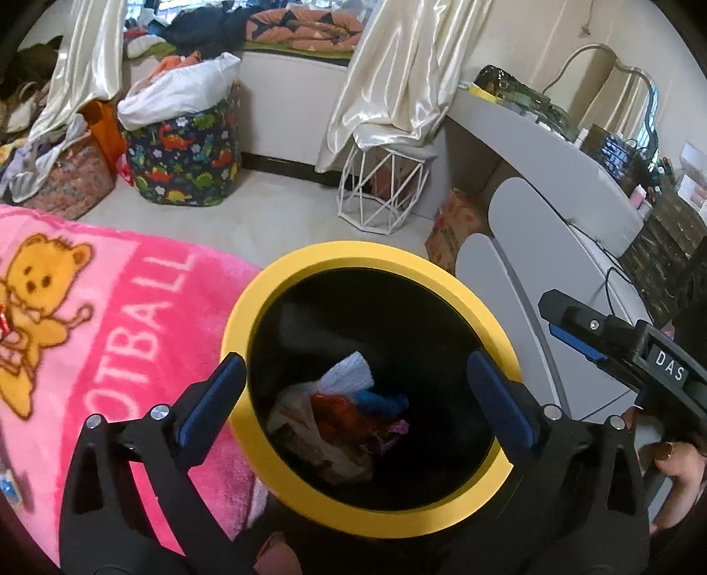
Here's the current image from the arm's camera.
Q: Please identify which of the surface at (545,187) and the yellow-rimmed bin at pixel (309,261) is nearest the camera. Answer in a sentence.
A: Depth-wise, of the surface at (545,187) and the yellow-rimmed bin at pixel (309,261), the nearer is the yellow-rimmed bin at pixel (309,261).
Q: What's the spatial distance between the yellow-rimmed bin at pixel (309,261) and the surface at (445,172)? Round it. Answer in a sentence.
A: The distance of the yellow-rimmed bin at pixel (309,261) from the surface at (445,172) is about 125 cm.
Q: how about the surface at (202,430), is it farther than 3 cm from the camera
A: yep
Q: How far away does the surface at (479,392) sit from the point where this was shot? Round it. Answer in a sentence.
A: In camera coordinates, the surface at (479,392) has a depth of 9 cm.
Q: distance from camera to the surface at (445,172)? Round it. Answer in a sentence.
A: The estimated depth of the surface at (445,172) from the camera is 126 cm.
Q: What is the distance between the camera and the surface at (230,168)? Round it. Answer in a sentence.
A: The surface at (230,168) has a depth from the camera of 102 cm.
